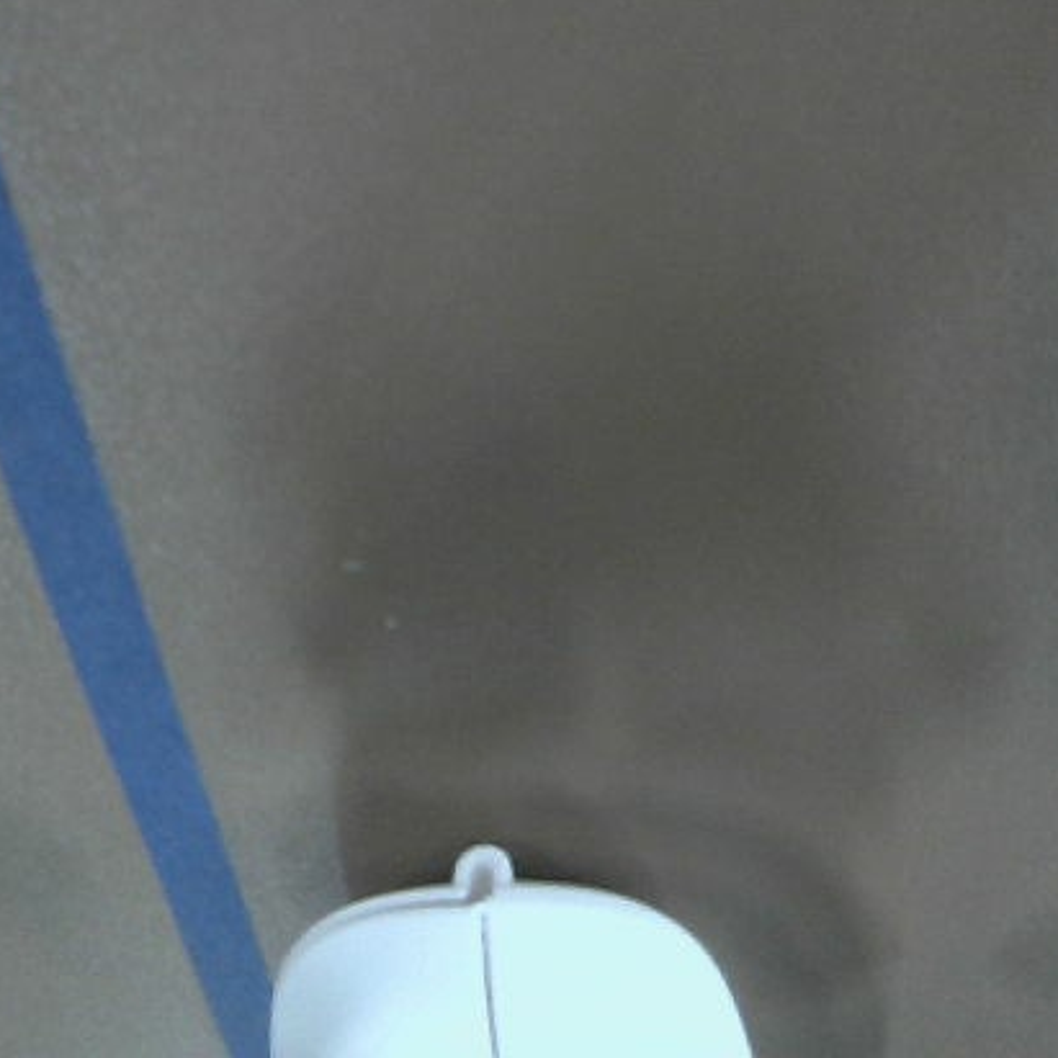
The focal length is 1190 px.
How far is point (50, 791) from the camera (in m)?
0.149
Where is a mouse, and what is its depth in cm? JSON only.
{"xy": [485, 966], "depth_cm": 12.5}
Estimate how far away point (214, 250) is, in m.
0.101
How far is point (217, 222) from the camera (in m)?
0.100
